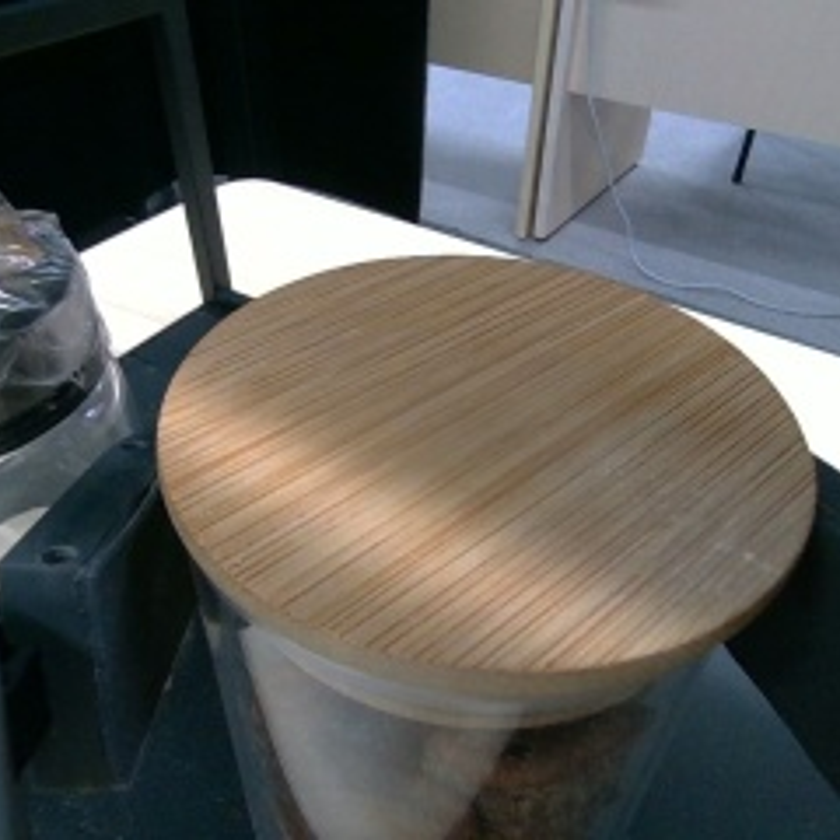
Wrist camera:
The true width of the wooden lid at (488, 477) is 5.6 centimetres.
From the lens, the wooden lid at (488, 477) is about 6.6 centimetres away.
